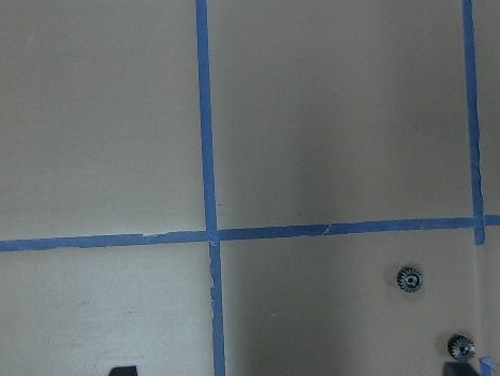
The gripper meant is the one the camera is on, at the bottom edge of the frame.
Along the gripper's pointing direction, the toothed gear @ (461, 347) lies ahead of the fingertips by 27.6 centimetres.
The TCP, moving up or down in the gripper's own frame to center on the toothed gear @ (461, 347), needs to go 10.9 centimetres down.
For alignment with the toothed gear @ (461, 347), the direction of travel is right.
